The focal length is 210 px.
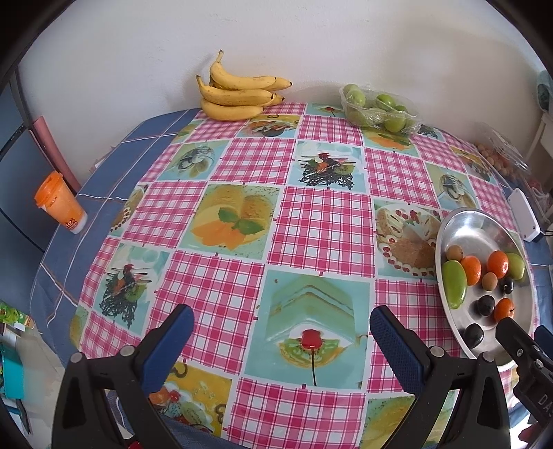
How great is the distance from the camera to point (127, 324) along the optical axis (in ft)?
0.652

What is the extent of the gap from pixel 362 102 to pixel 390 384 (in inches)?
18.09

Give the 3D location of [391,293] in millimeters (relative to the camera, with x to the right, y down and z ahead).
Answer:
(120, 54, 203)

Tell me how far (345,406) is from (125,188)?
49.3cm

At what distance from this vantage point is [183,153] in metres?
0.365

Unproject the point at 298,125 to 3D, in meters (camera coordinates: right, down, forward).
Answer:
(0.036, -0.237, 0.380)

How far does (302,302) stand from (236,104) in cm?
43.0

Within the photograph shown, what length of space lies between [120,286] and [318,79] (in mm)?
578

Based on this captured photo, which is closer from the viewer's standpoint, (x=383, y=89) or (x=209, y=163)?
(x=209, y=163)

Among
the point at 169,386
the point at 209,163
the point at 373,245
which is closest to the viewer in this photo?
the point at 169,386

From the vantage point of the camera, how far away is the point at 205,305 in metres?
0.210

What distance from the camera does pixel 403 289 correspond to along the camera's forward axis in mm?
204

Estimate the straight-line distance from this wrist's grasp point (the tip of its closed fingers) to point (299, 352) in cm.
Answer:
8.6

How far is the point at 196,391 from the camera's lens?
0.161 meters

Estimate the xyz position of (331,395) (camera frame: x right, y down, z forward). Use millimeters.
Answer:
(47, 140, 155)

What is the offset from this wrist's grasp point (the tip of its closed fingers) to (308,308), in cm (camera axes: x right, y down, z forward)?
(2.8, 3.0, 7.2)

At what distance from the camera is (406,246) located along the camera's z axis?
230mm

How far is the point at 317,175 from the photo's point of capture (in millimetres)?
300

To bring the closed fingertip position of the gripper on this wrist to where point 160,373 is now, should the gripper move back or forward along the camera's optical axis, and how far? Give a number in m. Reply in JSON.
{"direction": "back", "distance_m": 0.067}

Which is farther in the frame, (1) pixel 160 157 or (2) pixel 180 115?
(2) pixel 180 115

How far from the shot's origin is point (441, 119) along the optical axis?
367 millimetres

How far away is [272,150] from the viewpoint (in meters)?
0.337

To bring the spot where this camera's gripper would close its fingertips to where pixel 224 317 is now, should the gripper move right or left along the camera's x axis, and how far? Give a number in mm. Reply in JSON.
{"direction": "left", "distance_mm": 57}

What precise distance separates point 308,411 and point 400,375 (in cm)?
12.8

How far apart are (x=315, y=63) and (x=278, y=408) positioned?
619mm

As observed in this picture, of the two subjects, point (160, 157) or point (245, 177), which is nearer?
point (245, 177)

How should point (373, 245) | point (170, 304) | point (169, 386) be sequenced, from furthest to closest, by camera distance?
1. point (373, 245)
2. point (170, 304)
3. point (169, 386)
